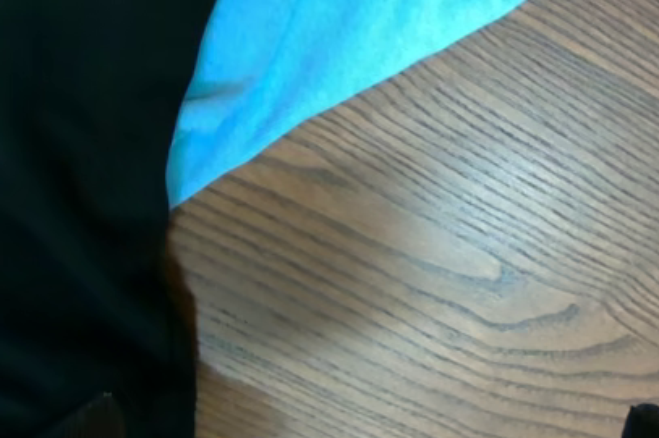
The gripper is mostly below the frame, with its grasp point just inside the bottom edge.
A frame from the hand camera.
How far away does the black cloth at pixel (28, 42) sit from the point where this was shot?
17.8 centimeters
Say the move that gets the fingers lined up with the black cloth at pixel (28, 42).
Left by 11.7 centimeters and up by 5.4 centimeters
